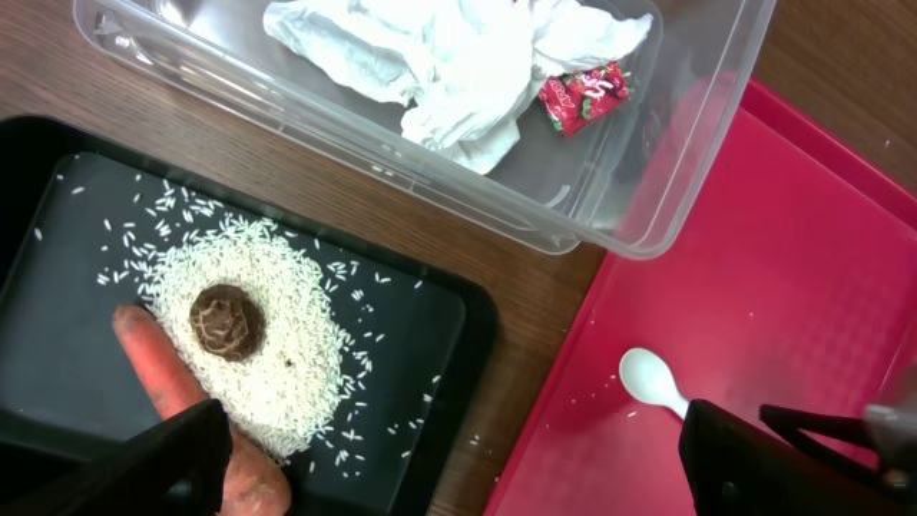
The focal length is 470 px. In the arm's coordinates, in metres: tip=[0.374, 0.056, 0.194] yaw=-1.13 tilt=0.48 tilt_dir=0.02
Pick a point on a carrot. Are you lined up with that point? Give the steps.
Carrot: at (255, 488)
Spot straight below the gripper: (389, 306)
Gap right in the image ≈ -0.074 m
Gap up in the image ≈ -0.094 m
Image right, in the arm's axes = (cos(yaw), sin(yaw)) = (cos(-1.13), sin(-1.13)) = (0.427, -0.904)
Image up, in the arm's axes = (-sin(yaw), cos(yaw)) = (0.904, 0.427)
Move = gap right × image right + gap up × image up = -0.074 × (0.427, -0.904) + (-0.094) × (0.904, 0.427) = (-0.117, 0.027) m
New position = tip + move = (0.374, 0.056) + (-0.117, 0.027) = (0.257, 0.083) m
Distance to move = √((-0.117)² + 0.027²) = 0.120 m
Lined up (within 0.02 m)? 0.120 ≥ 0.02, so no
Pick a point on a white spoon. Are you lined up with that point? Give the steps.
White spoon: at (648, 379)
Spot straight below the gripper: (389, 306)
Gap right in the image ≈ 0.183 m
Gap up in the image ≈ -0.054 m
Image right, in the arm's axes = (cos(yaw), sin(yaw)) = (cos(-1.13), sin(-1.13)) = (0.427, -0.904)
Image up, in the arm's axes = (-sin(yaw), cos(yaw)) = (0.904, 0.427)
Move = gap right × image right + gap up × image up = 0.183 × (0.427, -0.904) + (-0.054) × (0.904, 0.427) = (0.029, -0.188) m
New position = tip + move = (0.374, 0.056) + (0.029, -0.188) = (0.403, -0.132) m
Distance to move = √(0.029² + (-0.188)²) = 0.190 m
Lined up (within 0.02 m)? 0.190 ≥ 0.02, so no
